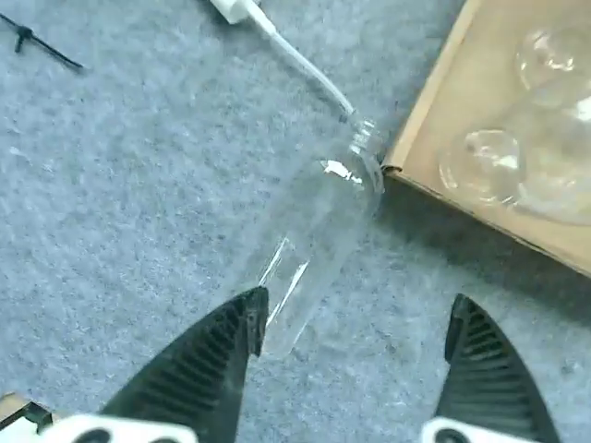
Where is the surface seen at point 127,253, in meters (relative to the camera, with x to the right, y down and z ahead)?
(-0.090, 0.016, 0.210)

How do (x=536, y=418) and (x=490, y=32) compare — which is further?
(x=490, y=32)

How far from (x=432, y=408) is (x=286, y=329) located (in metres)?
0.079

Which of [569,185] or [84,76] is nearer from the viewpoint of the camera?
[569,185]

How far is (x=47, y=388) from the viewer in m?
0.223

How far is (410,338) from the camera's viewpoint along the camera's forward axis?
0.199m

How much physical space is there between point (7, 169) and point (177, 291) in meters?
0.108

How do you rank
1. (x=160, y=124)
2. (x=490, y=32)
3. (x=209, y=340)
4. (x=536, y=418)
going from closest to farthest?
(x=536, y=418) → (x=209, y=340) → (x=490, y=32) → (x=160, y=124)

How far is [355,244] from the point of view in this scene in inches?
7.78

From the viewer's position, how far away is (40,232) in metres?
0.215

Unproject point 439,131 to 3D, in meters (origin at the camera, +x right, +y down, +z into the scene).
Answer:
(0.060, -0.041, 0.187)

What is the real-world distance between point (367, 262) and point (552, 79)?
0.113 meters

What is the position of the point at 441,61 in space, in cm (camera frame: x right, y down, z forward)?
(4.8, -5.7, 14.7)

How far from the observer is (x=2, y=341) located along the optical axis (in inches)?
8.80

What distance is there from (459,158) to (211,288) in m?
0.133

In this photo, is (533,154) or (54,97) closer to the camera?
(533,154)

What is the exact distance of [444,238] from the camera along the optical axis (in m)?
0.193

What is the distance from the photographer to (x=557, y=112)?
182 mm

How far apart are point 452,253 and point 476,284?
18 mm

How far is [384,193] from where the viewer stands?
19.4cm

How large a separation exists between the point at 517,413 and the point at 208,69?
18.3 centimetres

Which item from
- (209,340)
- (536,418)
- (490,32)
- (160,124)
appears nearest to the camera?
(536,418)

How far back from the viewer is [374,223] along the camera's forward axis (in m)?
0.196
